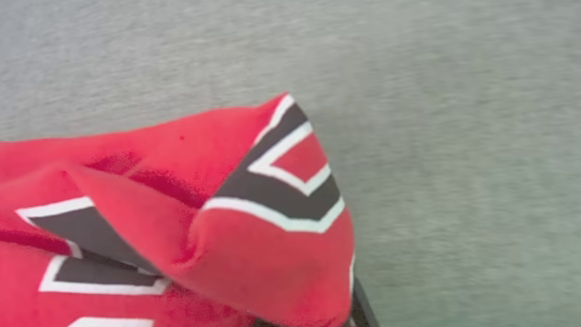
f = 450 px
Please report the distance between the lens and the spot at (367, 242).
roughly 15 cm
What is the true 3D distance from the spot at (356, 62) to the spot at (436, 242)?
roughly 7 cm
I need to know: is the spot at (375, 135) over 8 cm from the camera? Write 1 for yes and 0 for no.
1
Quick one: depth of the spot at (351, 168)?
roughly 16 cm
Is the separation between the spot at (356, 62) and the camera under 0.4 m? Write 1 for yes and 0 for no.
1
